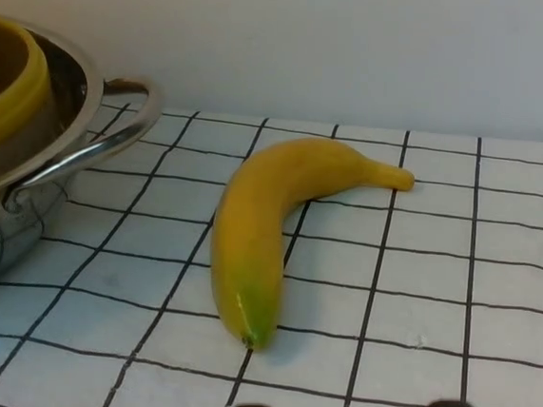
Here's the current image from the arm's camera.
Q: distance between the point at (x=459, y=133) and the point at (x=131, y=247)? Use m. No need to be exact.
I'd say 0.24 m.
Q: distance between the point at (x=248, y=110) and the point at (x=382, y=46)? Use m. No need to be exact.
I'd say 0.11 m.
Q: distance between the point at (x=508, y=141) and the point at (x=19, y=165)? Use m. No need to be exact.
I'd say 0.33 m.
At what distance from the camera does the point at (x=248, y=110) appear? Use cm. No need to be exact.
Roughly 61 cm from the viewpoint.
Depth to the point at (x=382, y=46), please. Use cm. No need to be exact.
I'd estimate 56 cm.
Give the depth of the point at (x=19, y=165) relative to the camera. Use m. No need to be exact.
Looks like 0.38 m.
